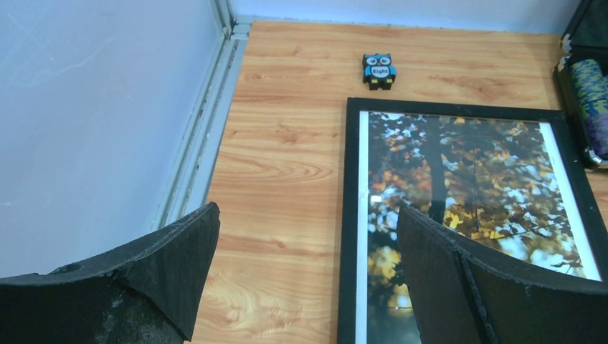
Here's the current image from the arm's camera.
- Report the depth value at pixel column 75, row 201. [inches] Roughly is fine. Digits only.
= 13
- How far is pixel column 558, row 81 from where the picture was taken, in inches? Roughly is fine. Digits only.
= 20
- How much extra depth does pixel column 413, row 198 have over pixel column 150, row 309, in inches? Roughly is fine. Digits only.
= 13
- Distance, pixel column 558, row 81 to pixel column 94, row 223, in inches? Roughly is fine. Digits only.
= 28
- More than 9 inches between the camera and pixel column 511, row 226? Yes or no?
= yes
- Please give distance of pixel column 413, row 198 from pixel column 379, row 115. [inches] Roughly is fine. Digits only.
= 6
